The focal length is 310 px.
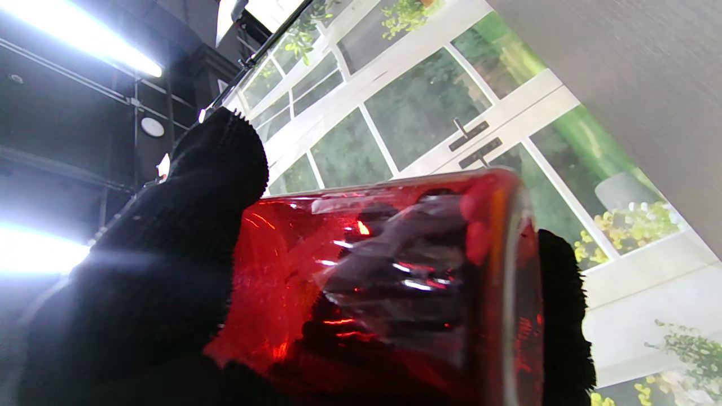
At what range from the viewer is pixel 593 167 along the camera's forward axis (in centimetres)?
43.0

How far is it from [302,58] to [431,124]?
51.3cm

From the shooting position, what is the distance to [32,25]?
250.5 cm

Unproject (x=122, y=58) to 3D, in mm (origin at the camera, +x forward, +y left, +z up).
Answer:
(2876, 2175, 1485)

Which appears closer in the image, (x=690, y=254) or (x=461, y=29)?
(x=690, y=254)

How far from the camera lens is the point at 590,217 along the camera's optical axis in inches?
16.54

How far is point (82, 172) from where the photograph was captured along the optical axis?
2.41 meters

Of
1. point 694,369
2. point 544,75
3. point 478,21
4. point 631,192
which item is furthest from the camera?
point 478,21

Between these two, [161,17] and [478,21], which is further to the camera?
[161,17]

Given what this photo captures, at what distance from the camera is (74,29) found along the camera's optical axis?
8.755 feet

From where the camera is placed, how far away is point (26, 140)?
2.24m

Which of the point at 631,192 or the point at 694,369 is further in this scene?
the point at 631,192

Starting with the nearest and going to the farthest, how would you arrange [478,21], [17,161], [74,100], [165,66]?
[478,21] → [17,161] → [74,100] → [165,66]

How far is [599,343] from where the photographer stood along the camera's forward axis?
0.39 metres

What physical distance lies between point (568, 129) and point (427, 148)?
22.2cm

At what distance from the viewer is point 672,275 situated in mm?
360

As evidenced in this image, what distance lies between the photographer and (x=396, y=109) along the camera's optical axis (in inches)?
25.52

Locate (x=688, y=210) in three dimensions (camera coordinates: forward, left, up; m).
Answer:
(0.339, -0.377, 0.006)

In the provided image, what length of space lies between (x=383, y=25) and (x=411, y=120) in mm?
293

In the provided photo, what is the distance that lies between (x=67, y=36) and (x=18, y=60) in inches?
18.66

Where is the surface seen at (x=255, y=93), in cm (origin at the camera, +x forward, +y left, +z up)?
(101.0, 31.8, 40.2)

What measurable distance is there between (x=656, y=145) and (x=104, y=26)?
4.05 m

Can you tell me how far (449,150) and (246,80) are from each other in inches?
32.36
